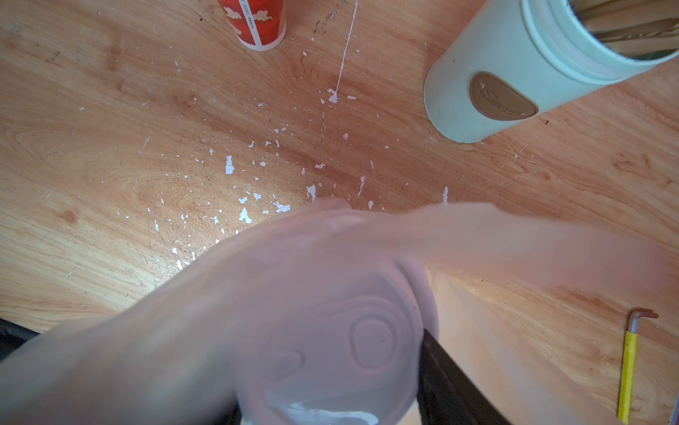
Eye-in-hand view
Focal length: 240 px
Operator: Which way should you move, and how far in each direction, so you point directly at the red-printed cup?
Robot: left by 7.5 cm; up by 13.4 cm
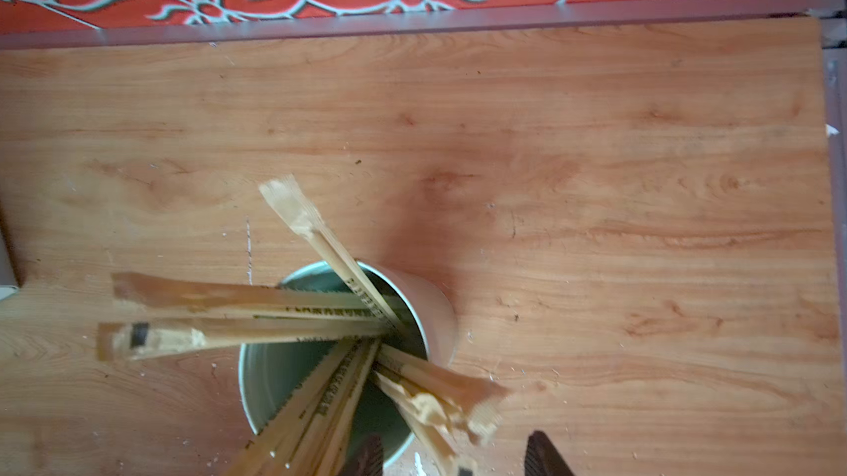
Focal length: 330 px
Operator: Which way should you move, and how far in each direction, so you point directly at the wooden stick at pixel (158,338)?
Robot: left by 12.2 cm; up by 0.1 cm
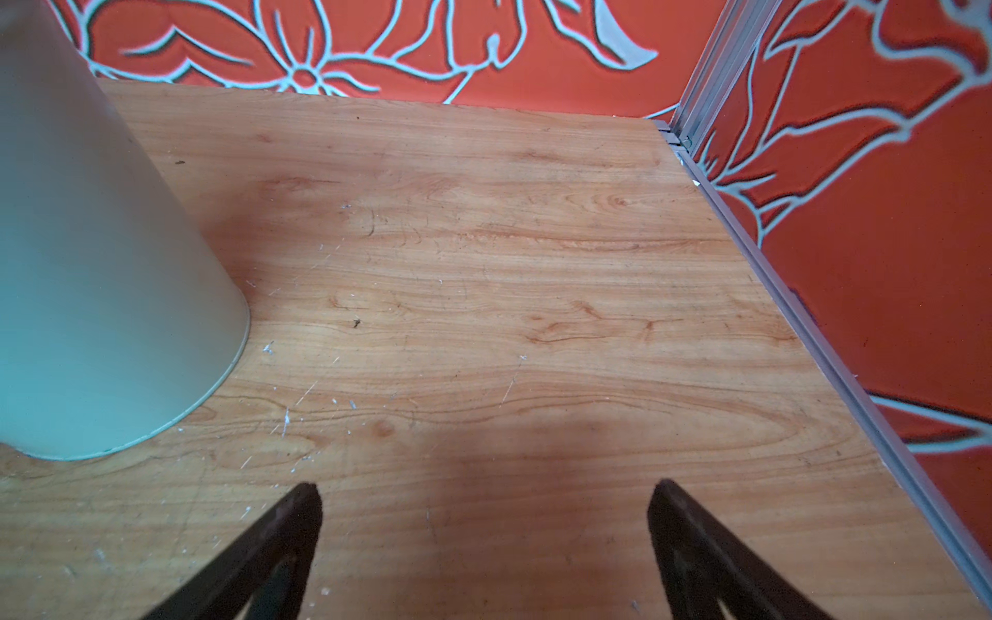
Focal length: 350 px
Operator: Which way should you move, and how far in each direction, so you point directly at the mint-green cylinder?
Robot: left by 13.3 cm; up by 2.9 cm
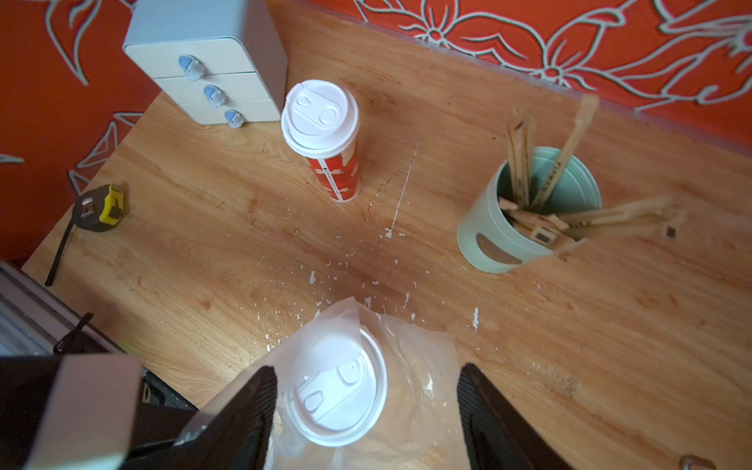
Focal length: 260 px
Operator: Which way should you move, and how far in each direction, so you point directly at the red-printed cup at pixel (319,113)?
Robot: left by 5.6 cm; up by 6.5 cm
